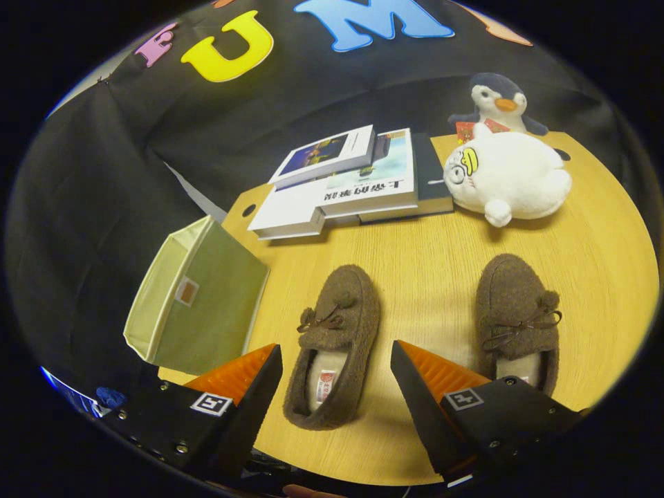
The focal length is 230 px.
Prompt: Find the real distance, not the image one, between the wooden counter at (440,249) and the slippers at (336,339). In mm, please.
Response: 196 mm

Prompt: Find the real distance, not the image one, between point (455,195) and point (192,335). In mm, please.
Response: 437 mm

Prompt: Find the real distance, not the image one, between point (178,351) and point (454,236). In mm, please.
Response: 429 mm

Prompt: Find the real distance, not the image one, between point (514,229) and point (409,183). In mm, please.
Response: 173 mm

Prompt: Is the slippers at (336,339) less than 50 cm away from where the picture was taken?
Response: yes

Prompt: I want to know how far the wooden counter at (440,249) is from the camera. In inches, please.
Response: 11.4 in

